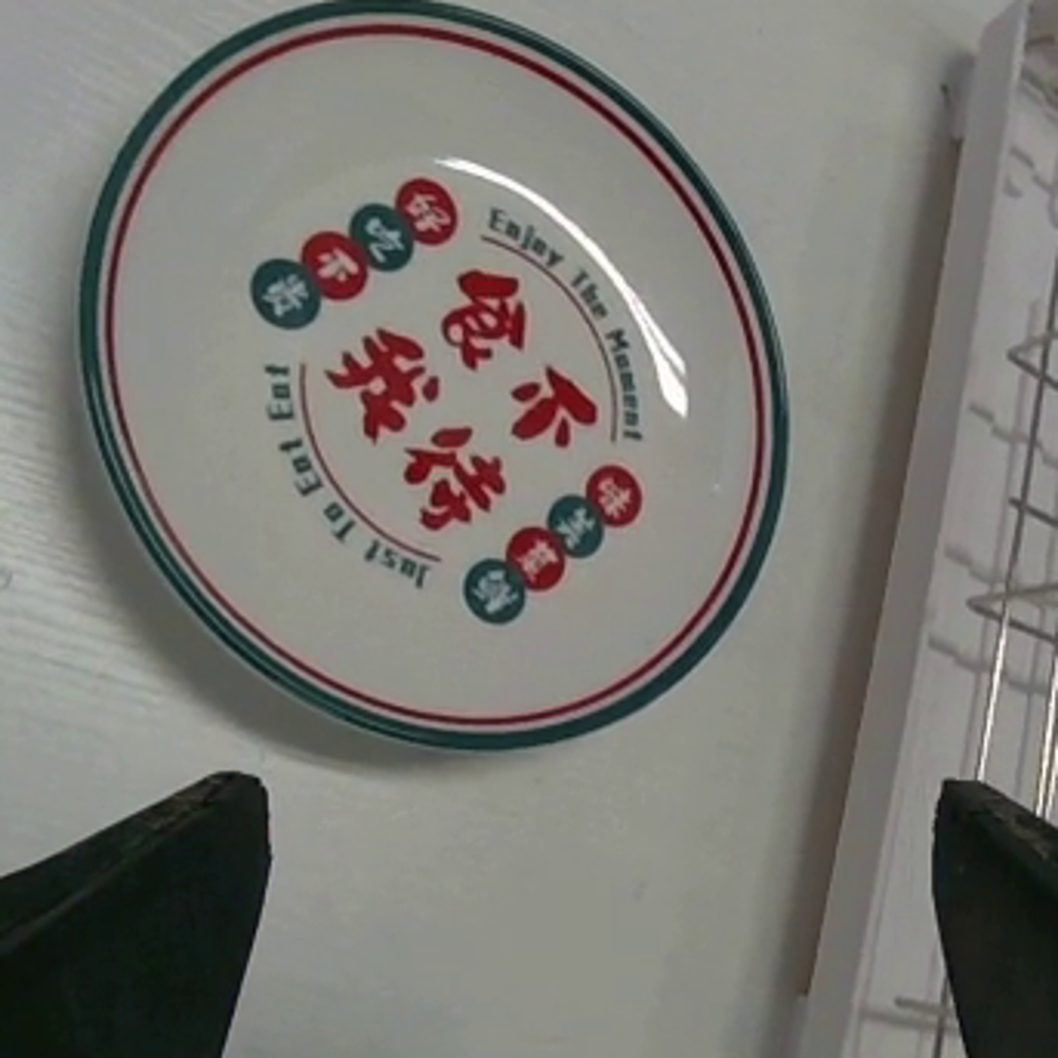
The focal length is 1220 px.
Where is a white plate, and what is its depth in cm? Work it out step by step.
Pixel: (436, 371)
Edge pixels: (158, 100), (708, 649)
Apparent size = sqrt((708 - 158)^2 + (649 - 100)^2) = 777 px
Real size ≈ 19.9 cm
Depth = focal length * real size / apparent size = 1220 * 19.9 / 777 = 31.2 cm
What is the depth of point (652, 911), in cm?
37.6
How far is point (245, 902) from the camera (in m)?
0.143
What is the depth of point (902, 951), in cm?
41.3
